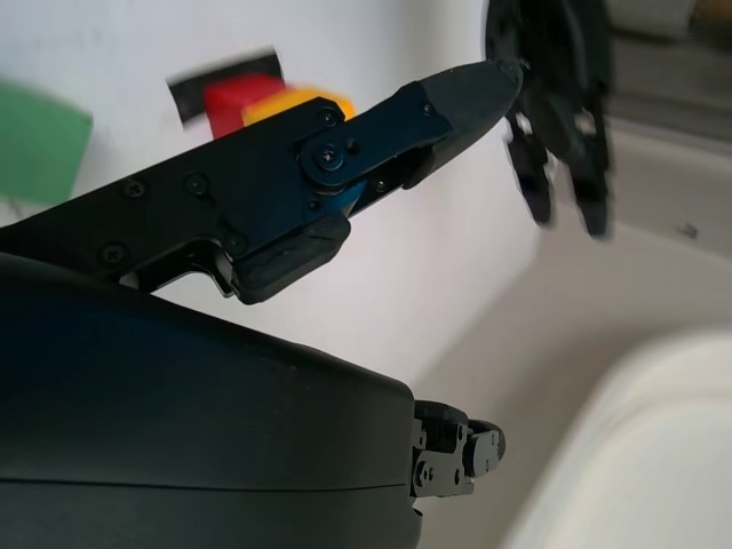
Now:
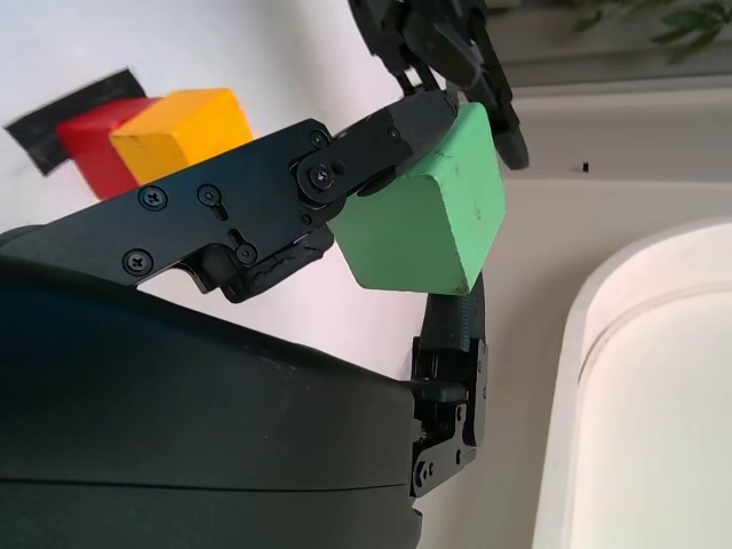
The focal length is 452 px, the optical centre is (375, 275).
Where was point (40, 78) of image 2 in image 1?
[205, 48]
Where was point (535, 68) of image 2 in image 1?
[675, 109]
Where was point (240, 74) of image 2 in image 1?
[367, 69]
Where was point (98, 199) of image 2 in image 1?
hidden
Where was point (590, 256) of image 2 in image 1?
[657, 323]
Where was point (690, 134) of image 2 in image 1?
out of view
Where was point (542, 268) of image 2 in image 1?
[603, 318]
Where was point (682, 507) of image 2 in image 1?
out of view
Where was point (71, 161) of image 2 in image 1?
[207, 119]
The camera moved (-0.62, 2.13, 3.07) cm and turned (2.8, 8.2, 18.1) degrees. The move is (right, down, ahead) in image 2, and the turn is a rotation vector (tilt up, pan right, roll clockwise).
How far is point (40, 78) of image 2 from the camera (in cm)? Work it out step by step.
In image 1: (205, 48)
Lens distortion: small
Corrected for the turn = (205, 48) rotated by (-2.8, -8.2, -18.1) degrees = (68, 136)
Shift in y = 136 - 78 = 58 px
Pixels from centre = 136 - 275 = -139 px
Depth = (focal length * move down - pixels from centre * move ahead) / shift = (452 * 2.13 - (-139) * 3.07) / 58 = (962.76 - (-426.73)) / 58 = 1389.49 / 58 = 24.0 cm
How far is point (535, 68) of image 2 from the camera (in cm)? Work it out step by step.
In image 1: (675, 109)
Lens distortion: small
Corrected for the turn = (675, 109) rotated by (-2.8, -8.2, -18.1) degrees = (530, 76)
Shift in y = 76 - 68 = 8 px, too small to triangulate
Depth ≈ 188.0 cm
